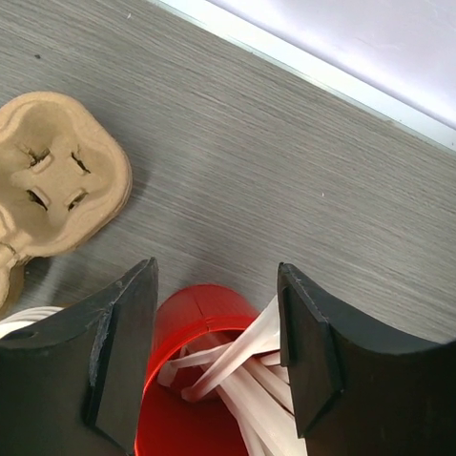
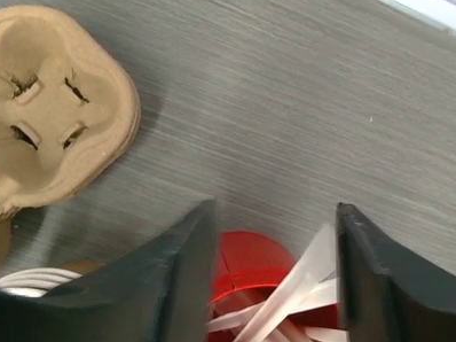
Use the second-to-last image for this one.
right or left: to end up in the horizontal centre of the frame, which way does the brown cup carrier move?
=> Right.
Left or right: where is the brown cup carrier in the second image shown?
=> Left.
